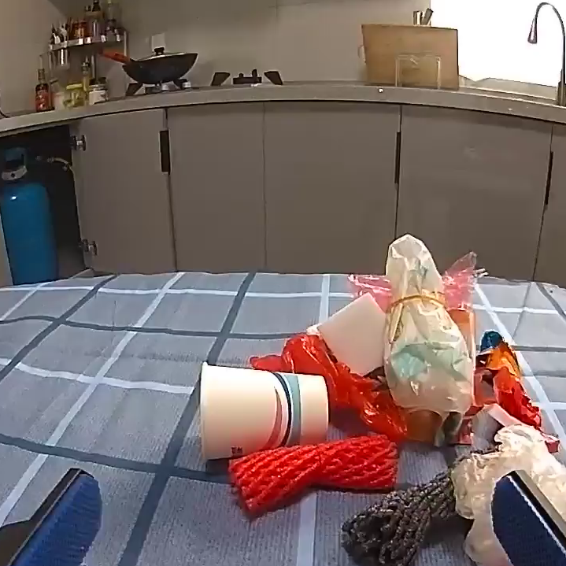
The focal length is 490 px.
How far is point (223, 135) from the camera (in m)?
1.488
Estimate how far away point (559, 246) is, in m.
1.215
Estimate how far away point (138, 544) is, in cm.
27.2
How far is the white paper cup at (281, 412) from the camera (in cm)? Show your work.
Physical size: about 8.8 cm
Opposite edges: (199, 412), (328, 412)
Size in the image = 328 - 199 = 129 px
Depth = focal length * physical size / size in the image = 490 * 8.8 / 129 = 33.4 cm
